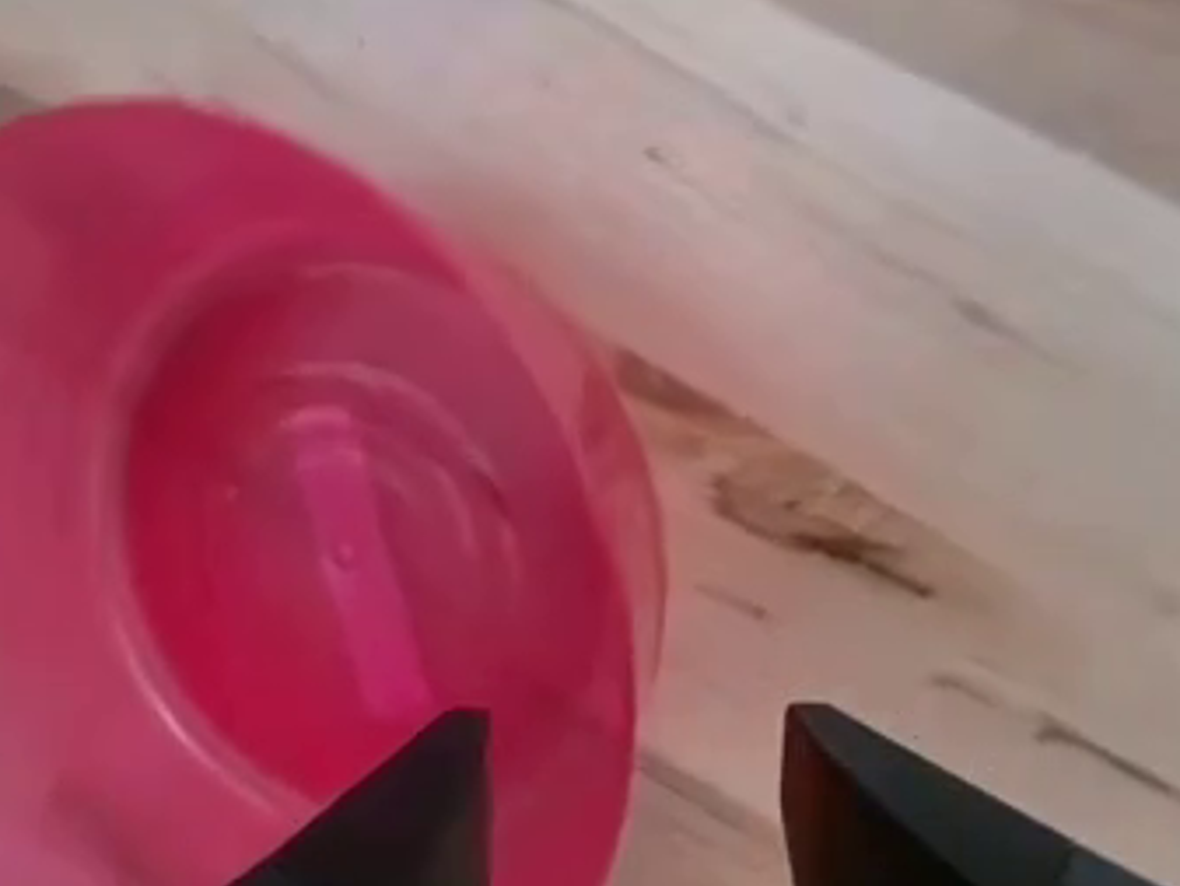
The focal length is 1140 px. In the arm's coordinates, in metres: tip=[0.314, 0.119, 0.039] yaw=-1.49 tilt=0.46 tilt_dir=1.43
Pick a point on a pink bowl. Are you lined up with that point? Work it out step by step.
Pink bowl: at (211, 523)
Spot straight below the gripper: (775, 618)
Offset right in the picture: about -0.087 m
Offset up in the picture: about 0.006 m
Picture right, in the arm's axes = (cos(yaw), sin(yaw)) = (cos(-1.49), sin(-1.49)) = (0.081, -0.997)
Picture up, in the arm's axes = (-sin(yaw), cos(yaw)) = (0.997, 0.081)
Move = offset right * picture right + offset up * picture up = -0.087 * (0.081, -0.997) + 0.006 * (0.997, 0.081) = (-0.001, 0.087) m
Target = tip + move = (0.314, 0.119) + (-0.001, 0.087) = (0.313, 0.206) m
Distance to move = sqrt((-0.001)^2 + 0.087^2) = 0.087 m
Lined up (within 0.02 m)? 0.087 >= 0.02, so no
